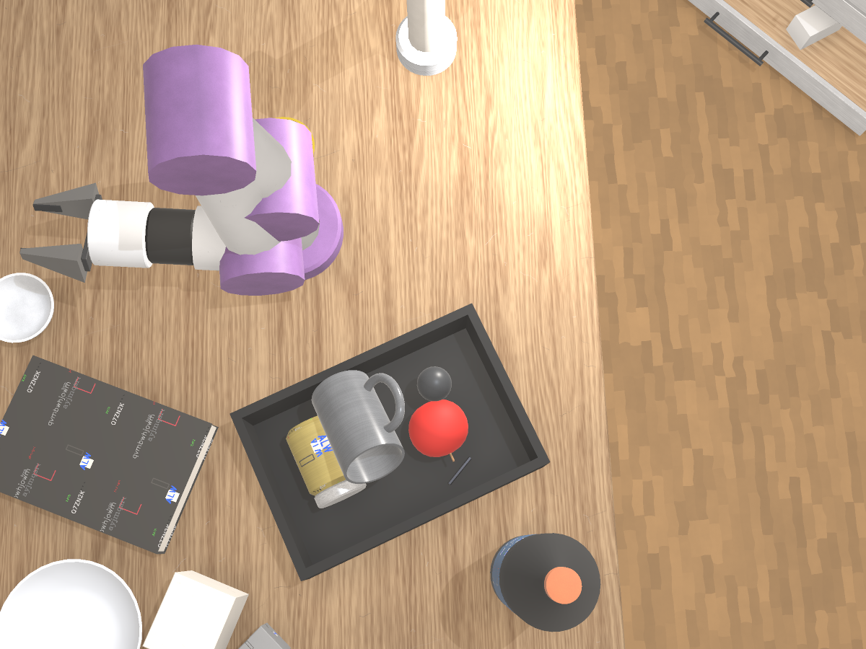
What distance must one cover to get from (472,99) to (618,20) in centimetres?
102.9

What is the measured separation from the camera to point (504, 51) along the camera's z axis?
126.5 centimetres

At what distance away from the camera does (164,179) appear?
0.868 m

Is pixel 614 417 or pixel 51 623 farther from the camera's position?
pixel 614 417

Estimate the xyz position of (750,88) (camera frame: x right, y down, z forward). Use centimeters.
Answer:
(68.5, -51.0, 210.3)

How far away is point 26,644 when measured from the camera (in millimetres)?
1095

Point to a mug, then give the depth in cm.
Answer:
[360,424], 102.2 cm

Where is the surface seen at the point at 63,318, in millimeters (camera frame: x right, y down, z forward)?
(-451, -7, 1187)

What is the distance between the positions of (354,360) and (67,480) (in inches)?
14.01

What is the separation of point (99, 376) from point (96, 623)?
28.5 cm

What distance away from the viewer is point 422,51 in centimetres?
122.6

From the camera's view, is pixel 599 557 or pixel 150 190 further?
pixel 150 190

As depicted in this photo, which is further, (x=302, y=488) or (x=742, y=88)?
(x=742, y=88)

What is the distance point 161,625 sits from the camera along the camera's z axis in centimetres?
103.4

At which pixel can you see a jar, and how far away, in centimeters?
(319, 464), 108.2 centimeters

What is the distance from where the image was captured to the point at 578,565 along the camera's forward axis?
2.824 ft

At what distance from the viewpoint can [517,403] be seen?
3.572 ft

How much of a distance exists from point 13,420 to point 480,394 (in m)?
0.543

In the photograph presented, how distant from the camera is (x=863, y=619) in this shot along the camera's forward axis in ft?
6.106
